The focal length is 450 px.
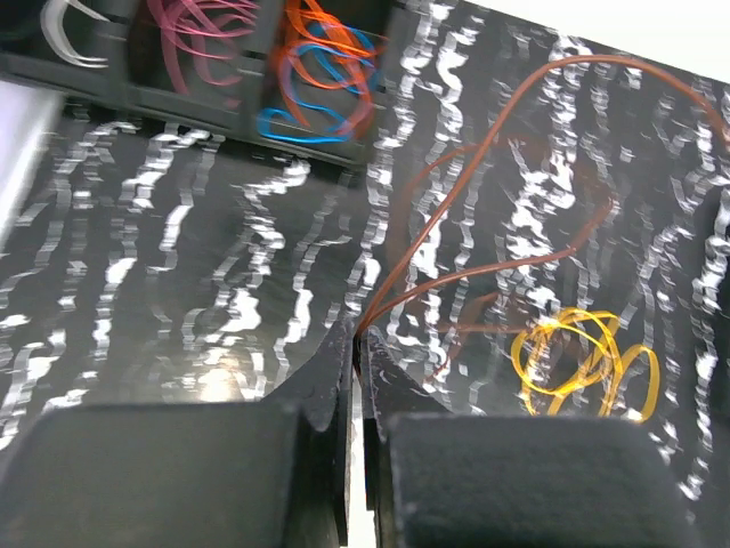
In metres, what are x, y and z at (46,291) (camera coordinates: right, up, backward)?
(-0.300, -0.013, -0.412)

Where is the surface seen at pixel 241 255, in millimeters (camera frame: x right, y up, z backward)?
(-123, 23, -436)

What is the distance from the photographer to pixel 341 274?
44.3 cm

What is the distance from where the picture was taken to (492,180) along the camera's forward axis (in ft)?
1.567

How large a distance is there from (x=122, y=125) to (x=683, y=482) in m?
0.672

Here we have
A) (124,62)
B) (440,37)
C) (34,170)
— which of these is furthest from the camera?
(440,37)

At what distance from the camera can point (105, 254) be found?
1.387 ft

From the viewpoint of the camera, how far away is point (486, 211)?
0.471 metres

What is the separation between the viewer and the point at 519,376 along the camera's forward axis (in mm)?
444

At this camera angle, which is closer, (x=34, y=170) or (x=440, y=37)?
(x=34, y=170)

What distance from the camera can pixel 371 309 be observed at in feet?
1.440

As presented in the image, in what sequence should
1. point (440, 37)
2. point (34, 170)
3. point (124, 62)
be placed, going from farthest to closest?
point (440, 37), point (34, 170), point (124, 62)

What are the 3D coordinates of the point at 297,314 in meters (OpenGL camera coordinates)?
(-0.067, -0.035, -0.432)

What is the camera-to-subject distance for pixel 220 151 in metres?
0.452

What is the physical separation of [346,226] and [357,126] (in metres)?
0.098

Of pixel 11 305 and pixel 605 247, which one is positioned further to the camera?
pixel 605 247

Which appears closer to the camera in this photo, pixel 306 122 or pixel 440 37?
pixel 306 122

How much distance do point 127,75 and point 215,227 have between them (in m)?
0.154

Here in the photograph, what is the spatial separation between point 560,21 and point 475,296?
33.9cm

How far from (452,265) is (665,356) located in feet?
0.811

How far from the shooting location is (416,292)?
1.469ft

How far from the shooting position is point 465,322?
448mm

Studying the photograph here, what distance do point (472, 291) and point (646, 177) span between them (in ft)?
0.813
